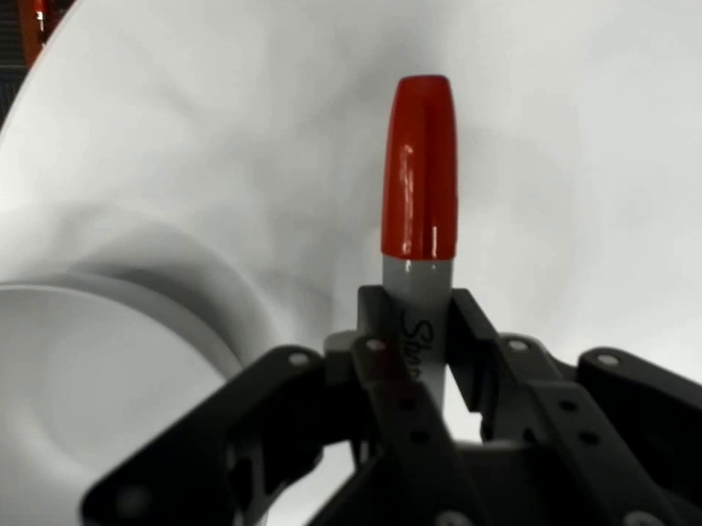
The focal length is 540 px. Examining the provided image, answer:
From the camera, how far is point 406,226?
0.152m

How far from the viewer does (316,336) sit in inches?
10.73

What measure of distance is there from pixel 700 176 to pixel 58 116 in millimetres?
289

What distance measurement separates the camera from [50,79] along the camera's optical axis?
9.03 inches

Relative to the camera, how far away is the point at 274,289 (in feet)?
0.865

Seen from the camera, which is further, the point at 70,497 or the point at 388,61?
the point at 70,497

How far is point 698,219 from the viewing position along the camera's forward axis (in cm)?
25.5

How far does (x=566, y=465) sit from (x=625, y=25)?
0.209 m

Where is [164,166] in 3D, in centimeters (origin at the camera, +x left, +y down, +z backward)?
(8.6, -4.5, -24.3)

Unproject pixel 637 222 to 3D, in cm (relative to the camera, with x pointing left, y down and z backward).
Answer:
(-13.0, -1.9, -25.5)

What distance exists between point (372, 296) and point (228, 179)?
117mm

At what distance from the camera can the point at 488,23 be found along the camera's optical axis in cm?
22.6

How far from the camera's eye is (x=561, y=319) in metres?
0.270

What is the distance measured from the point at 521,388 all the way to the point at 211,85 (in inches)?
7.35

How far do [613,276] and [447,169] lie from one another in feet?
0.497

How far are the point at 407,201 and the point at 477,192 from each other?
108 millimetres

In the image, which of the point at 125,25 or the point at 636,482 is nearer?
the point at 636,482

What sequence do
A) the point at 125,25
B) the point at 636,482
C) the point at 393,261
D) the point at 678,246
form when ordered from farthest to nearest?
the point at 678,246 > the point at 125,25 > the point at 393,261 > the point at 636,482

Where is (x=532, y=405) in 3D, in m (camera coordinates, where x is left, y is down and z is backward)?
(-0.033, 0.026, -0.100)

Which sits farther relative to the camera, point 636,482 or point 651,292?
point 651,292

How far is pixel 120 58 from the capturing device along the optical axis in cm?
22.7

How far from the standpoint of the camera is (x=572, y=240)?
25.7cm

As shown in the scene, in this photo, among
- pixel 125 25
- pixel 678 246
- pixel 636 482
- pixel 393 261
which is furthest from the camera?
pixel 678 246
